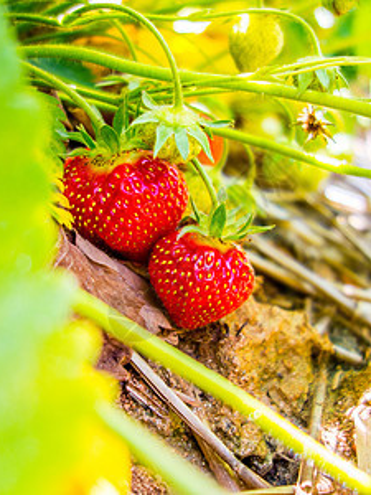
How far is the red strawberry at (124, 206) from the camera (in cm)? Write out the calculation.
Edge pixels: (63, 194), (188, 194)
Physical size: about 3.2 cm
Apparent size = 188 - 63 = 125 px
Focal length: about 820 px
Depth = focal length * physical size / apparent size = 820 * 3.2 / 125 = 21.0 cm
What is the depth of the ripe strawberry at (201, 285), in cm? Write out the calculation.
Edge pixels: (149, 280), (255, 280)
Physical size: about 2.6 cm
Apparent size = 255 - 149 = 106 px
Depth = focal length * physical size / apparent size = 820 * 2.6 / 106 = 20.1 cm
